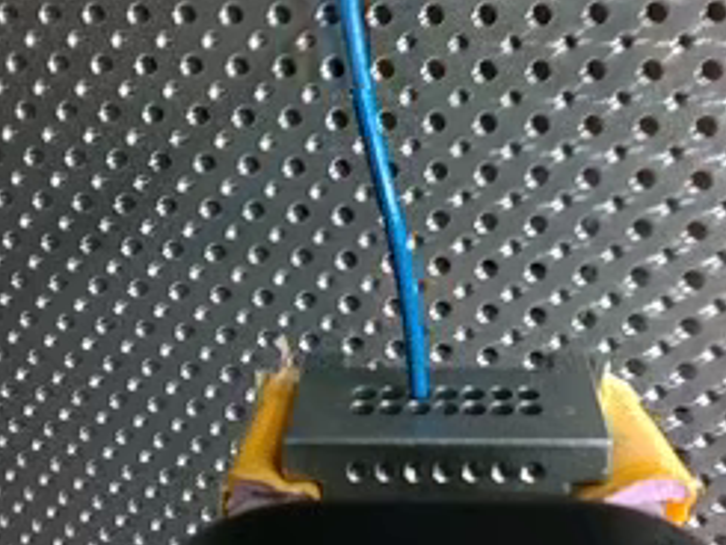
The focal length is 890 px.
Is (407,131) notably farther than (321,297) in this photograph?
No

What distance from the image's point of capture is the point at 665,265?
0.34 meters

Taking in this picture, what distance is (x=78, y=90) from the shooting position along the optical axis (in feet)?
1.27

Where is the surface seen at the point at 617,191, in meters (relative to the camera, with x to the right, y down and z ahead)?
(0.097, -0.031, 0.334)

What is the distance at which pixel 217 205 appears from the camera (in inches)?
15.37

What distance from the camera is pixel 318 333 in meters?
0.40

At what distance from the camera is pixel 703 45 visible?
307mm

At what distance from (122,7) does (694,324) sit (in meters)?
0.26

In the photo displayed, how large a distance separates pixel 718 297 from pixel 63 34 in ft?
0.93

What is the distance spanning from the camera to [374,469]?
0.11 meters

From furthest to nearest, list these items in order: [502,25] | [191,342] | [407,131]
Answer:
[191,342], [407,131], [502,25]

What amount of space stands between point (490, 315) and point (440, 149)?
74 millimetres

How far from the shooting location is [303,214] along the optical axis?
15.00 inches

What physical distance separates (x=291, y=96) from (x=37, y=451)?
0.24 metres

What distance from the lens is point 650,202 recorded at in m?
0.33

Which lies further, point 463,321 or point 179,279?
point 179,279

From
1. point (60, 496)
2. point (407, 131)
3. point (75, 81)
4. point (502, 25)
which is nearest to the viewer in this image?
point (502, 25)

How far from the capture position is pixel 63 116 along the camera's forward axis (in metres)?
0.40

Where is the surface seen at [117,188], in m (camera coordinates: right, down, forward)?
(-0.106, -0.037, 0.398)

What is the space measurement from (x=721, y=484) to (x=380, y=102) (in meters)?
0.21

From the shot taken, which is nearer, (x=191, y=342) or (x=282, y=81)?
(x=282, y=81)

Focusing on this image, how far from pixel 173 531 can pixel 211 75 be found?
23.4 centimetres

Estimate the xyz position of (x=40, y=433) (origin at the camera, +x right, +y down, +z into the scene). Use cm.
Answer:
(-16.1, 8.1, 46.3)
